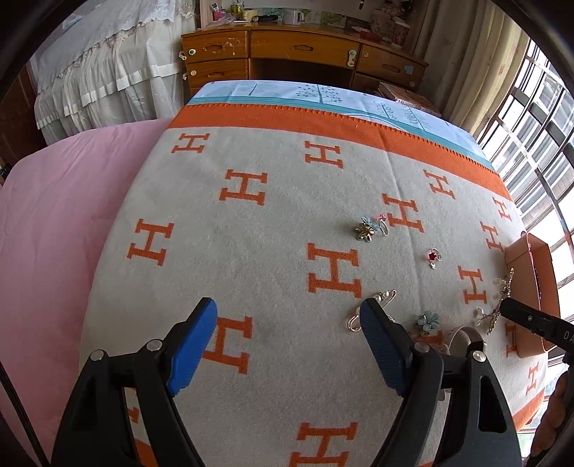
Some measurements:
- I'd like the distance from the camera to the spot at pixel (446, 146). Reply in plain English.
- Seen from the camera, the spot at pixel (446, 146) lies at a depth of 31.0 cm.
- Report the depth value at the spot at pixel (437, 179). Reply in plain English.
- From where the picture was taken, the spot at pixel (437, 179) is about 25.4 cm away.
- Compare the spot at pixel (168, 269) with the spot at pixel (318, 113): which one is closer to the camera? Reply in plain English.
- Out of the spot at pixel (168, 269) and the spot at pixel (318, 113), closest to the camera is the spot at pixel (168, 269).
- The spot at pixel (243, 401) — depth? Reply in plain English.
- Along the camera's viewing axis, the spot at pixel (243, 401) is 13.0 cm out.
- whats closer to the camera the spot at pixel (409, 109) or the spot at pixel (115, 274)
Reply in plain English.
- Of the spot at pixel (409, 109) and the spot at pixel (115, 274), the shallower in depth is the spot at pixel (115, 274).
- Based on this photo, what's the distance between the spot at pixel (446, 146) and the spot at pixel (409, 109)? Reply in plain English.
- The estimated distance from the spot at pixel (409, 109) to the spot at pixel (446, 146) is 13.1 cm.
